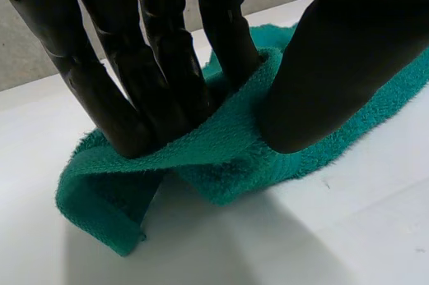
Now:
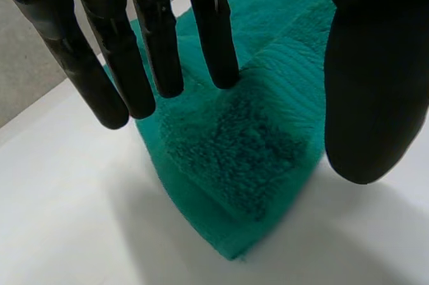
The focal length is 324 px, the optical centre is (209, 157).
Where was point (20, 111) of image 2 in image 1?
out of view
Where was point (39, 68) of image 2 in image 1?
[14, 60]
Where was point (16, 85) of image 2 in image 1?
out of view
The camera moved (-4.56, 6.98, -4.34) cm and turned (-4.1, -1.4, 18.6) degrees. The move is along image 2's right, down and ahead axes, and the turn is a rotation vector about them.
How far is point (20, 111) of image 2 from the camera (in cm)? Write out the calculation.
Same point in image 1: out of view, so can't triangulate
Depth by eye ~ 58.1 cm
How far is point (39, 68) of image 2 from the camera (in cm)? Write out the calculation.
Same point in image 1: (14, 60)
Lens distortion: small
With the camera's turn undone = (14, 60) rotated by (4.1, 1.4, -18.6) degrees = (-3, 103)
Shift in x = -3 - 39 = -42 px
Pixels from centre = -3 - 209 = -212 px
Depth = (focal length * move right - pixels from centre * move ahead) / shift = (324 * (-4.56) - (-212) * (-4.34)) / (-42) = (-1477.44 - 920.08) / (-42) = -2397.52 / (-42) = 57.1 cm
